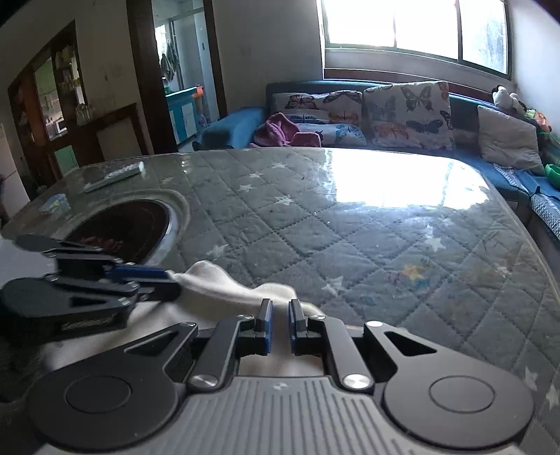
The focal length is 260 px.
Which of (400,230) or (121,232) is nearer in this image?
(400,230)

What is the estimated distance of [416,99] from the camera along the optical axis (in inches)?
51.00

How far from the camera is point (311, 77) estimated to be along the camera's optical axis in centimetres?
157.8

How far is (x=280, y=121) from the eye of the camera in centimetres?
139.9

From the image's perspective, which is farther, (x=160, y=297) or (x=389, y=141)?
(x=389, y=141)

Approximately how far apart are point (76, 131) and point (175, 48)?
1.993 metres

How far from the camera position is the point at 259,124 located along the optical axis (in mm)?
1497

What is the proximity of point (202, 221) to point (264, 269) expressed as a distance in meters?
0.124

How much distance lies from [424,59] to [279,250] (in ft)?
8.243

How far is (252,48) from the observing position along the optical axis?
1.491 metres

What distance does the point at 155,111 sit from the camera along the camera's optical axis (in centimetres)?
203.6

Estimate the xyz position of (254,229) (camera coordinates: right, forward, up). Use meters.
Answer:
(-0.029, 0.295, 0.015)

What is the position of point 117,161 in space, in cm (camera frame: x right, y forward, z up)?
(-47.7, 63.1, 23.8)

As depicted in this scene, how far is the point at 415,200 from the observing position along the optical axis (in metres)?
0.314

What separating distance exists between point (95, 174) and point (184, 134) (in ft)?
8.645

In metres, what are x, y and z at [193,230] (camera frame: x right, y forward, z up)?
(-0.106, 0.305, 0.015)

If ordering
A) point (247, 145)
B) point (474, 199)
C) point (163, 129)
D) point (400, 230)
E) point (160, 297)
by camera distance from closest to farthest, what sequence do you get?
point (160, 297), point (400, 230), point (474, 199), point (247, 145), point (163, 129)

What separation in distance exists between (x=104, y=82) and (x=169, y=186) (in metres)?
2.505

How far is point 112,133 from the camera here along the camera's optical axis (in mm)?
2016

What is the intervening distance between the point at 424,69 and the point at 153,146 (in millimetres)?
2639

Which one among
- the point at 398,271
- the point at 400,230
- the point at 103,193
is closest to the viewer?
the point at 398,271

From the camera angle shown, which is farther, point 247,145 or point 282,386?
point 247,145

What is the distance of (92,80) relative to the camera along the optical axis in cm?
173.9
